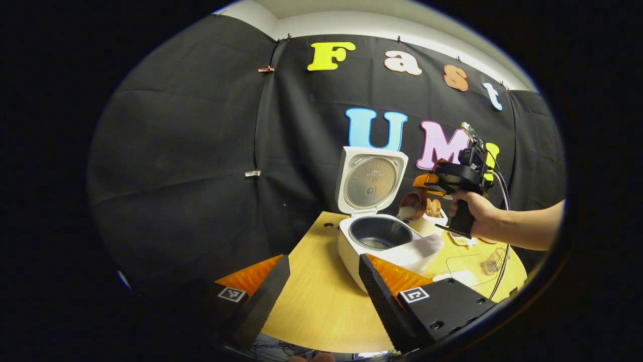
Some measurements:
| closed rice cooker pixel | No closed rice cooker in view. |
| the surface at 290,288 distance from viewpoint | 37 cm. |
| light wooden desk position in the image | 321,306 |
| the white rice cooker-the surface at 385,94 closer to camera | The white rice cooker. |
